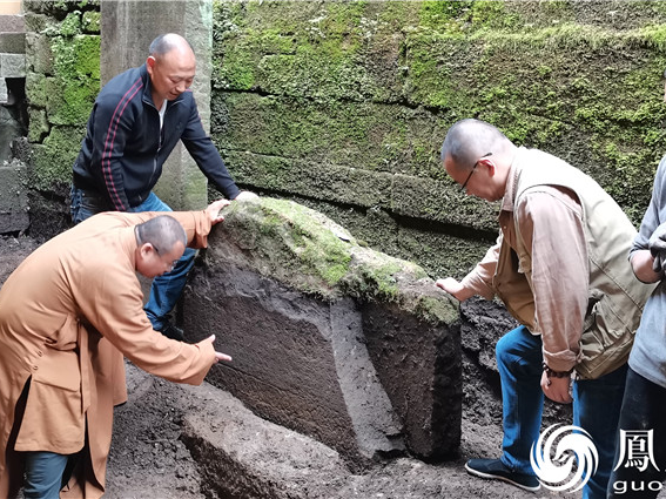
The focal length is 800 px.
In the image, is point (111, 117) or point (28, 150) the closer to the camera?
point (111, 117)

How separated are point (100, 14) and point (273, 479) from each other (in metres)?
4.02

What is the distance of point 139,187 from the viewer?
428cm

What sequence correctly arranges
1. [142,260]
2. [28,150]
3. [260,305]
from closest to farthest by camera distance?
1. [142,260]
2. [260,305]
3. [28,150]

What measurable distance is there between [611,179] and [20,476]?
9.94 feet

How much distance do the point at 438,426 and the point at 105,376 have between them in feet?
4.75

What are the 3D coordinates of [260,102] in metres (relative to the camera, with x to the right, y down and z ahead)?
(-0.50, -1.00, 5.46)

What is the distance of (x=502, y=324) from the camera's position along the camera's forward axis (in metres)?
4.43

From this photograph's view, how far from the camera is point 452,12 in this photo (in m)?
4.45

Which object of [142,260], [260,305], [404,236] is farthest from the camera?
[404,236]

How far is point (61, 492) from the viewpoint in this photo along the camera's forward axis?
11.2 ft

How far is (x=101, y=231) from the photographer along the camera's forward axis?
319 centimetres

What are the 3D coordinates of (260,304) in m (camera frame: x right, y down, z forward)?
(-0.35, 0.27, 3.89)

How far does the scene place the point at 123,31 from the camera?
214 inches

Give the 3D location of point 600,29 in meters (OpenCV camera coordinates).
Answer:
(1.31, -1.07, 3.92)

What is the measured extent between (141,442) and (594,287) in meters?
2.33

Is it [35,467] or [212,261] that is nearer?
[35,467]

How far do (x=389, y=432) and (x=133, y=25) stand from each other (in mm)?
3324

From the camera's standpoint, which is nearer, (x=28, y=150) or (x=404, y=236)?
(x=404, y=236)

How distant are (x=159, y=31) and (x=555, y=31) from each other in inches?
101

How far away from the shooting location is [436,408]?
137 inches

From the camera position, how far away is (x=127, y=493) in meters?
3.66

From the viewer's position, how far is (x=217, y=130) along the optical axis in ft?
18.8
